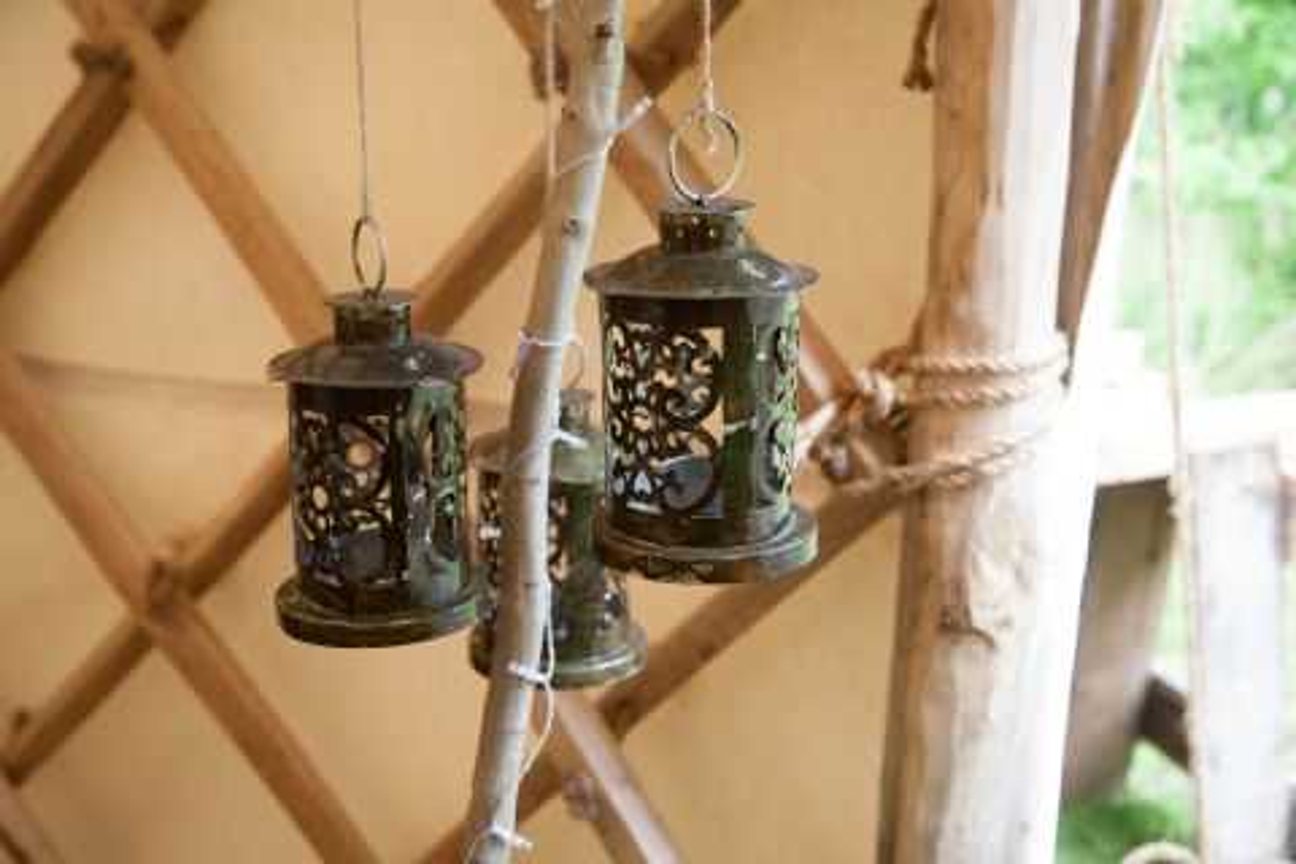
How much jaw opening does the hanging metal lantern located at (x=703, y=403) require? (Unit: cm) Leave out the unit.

8.0

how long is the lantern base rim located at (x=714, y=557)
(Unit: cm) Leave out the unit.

9.0

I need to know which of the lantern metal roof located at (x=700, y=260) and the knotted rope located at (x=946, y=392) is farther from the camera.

knotted rope

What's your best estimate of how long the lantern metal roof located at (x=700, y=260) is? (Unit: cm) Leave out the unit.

9.3

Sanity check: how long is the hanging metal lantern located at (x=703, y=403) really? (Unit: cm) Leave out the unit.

16.3

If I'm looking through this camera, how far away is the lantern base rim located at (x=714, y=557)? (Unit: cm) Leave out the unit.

97.8

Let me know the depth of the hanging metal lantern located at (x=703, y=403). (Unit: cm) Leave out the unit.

99.1

